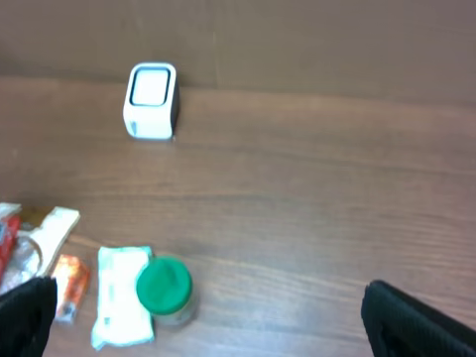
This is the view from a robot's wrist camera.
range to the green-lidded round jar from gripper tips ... 0.300 meters
